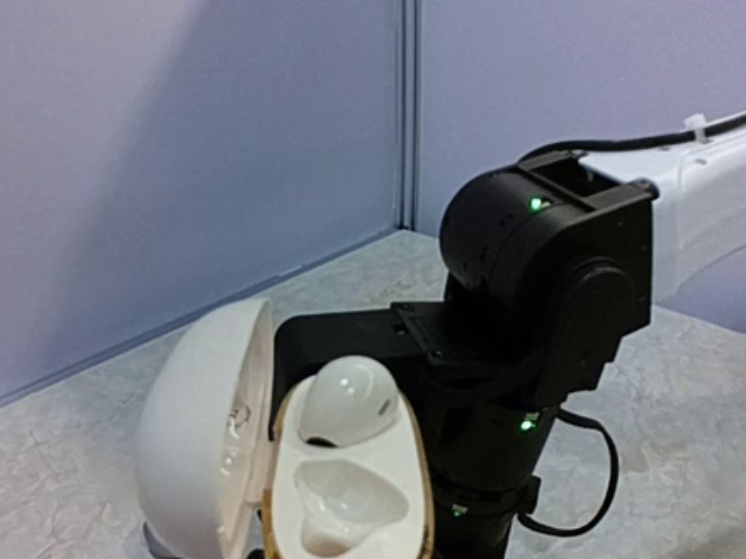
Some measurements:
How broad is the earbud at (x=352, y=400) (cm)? 1.4 centimetres or so.
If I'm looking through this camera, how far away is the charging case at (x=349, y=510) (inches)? Approximately 2.9 inches.
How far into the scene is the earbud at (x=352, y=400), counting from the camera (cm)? Close to 8.5 centimetres.
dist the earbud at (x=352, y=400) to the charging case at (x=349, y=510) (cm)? That's roughly 1.8 centimetres.
